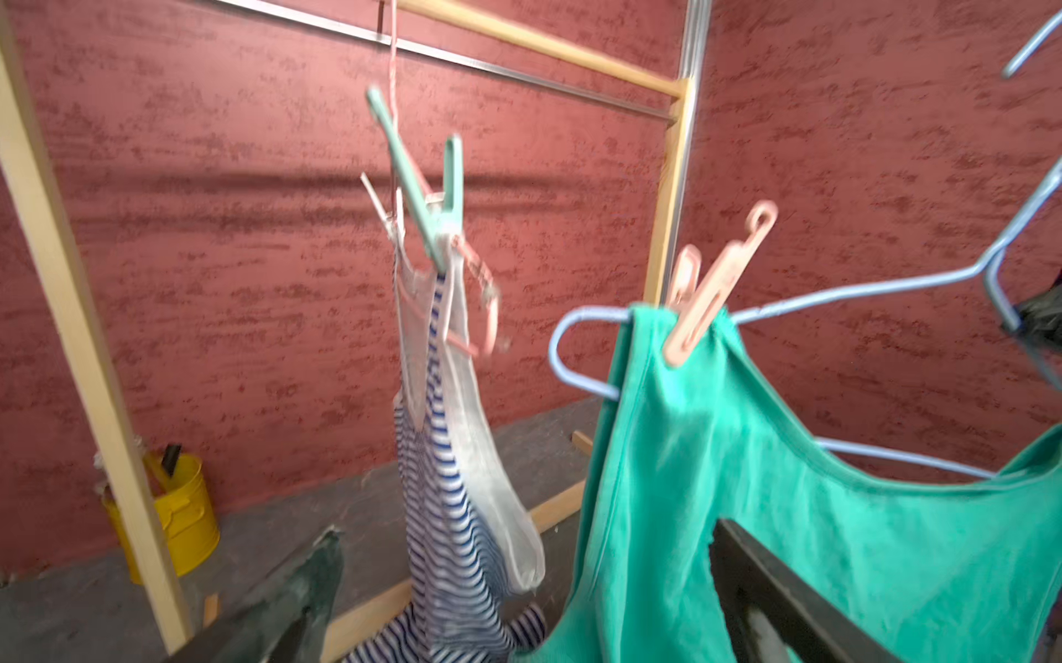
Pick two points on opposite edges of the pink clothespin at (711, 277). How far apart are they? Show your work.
Physical size ~ 3.2 cm
Endpoints: (677, 256), (732, 290)
Size in the image = sqrt((732 - 677)**2 + (290 - 256)**2) = 65 px
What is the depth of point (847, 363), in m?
0.67
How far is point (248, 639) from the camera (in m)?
0.06
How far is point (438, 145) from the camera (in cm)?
60.2
